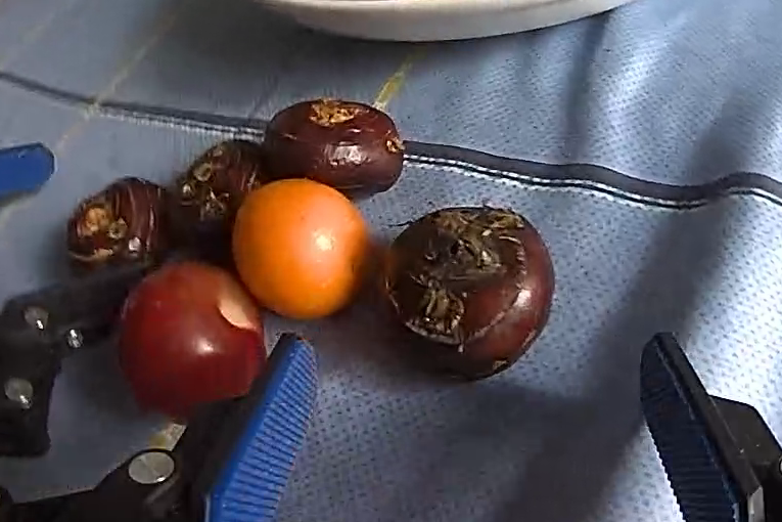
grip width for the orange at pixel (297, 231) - 3.5 cm.
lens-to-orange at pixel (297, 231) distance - 14.6 cm.
